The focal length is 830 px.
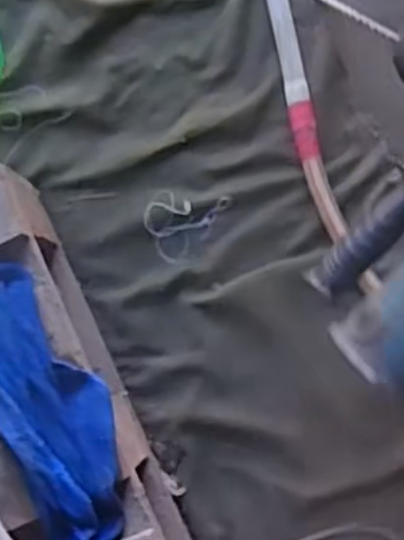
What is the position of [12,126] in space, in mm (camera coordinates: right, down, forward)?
(-200, -150, 880)

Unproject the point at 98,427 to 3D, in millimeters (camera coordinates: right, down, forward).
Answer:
(-90, 138, 710)

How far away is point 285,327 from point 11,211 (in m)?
0.290

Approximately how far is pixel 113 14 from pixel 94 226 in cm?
21.7

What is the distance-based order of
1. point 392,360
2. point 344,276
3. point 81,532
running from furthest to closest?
point 81,532
point 344,276
point 392,360

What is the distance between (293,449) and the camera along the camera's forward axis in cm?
82.7

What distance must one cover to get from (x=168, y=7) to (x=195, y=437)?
44.0 centimetres

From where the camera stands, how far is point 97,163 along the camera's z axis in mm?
869

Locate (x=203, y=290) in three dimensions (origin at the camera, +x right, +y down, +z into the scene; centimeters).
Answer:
(0.1, 2.2, 84.5)

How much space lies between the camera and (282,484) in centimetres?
82.5

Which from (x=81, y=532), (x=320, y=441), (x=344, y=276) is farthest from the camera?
(x=320, y=441)

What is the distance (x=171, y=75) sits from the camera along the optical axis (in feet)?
2.839

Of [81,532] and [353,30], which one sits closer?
[81,532]

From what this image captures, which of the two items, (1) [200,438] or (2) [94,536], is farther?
(1) [200,438]

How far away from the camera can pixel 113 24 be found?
2.864ft

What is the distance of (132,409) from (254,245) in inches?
8.23

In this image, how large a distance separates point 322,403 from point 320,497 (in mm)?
95

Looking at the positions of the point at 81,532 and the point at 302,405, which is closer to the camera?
the point at 81,532

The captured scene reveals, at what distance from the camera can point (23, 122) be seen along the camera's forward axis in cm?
87.9

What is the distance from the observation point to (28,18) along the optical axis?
890 mm

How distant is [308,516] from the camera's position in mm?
819

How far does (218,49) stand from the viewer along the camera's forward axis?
0.861 metres

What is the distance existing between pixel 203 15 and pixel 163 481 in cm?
47.7
